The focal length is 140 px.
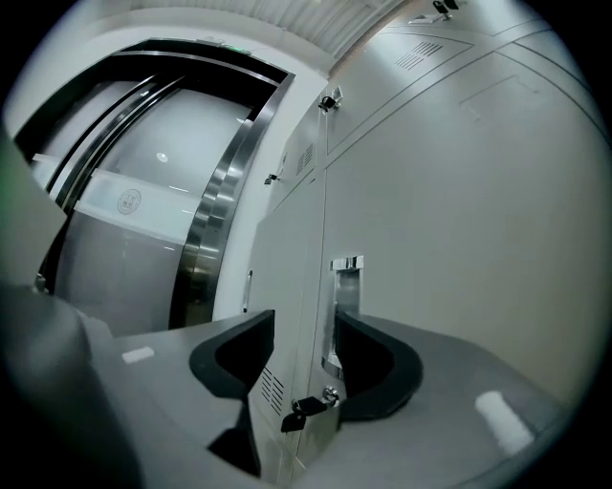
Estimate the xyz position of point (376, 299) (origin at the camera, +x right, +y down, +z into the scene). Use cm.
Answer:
(5.1, 4.1, 9.3)

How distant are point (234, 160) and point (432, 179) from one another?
60.6 centimetres

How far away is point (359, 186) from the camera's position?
0.138 meters

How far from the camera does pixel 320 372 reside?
0.110 metres

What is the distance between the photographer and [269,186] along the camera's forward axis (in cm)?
54.2

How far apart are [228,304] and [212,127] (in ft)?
3.374

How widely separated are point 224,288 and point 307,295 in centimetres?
32.5

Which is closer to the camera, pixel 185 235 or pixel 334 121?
pixel 334 121

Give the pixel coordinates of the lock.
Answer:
(304, 410)

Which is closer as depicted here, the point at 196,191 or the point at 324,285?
the point at 324,285

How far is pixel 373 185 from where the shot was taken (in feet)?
0.401

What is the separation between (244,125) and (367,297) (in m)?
1.203

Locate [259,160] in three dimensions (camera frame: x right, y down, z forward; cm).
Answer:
(-19.3, -34.3, 54.8)

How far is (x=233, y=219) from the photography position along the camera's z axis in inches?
17.35

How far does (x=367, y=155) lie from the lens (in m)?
0.137

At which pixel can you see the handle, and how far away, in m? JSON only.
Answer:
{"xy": [345, 296], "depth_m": 0.118}

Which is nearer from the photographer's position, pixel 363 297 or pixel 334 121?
pixel 363 297

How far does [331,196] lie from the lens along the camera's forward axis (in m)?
0.177

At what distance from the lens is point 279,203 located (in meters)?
0.372
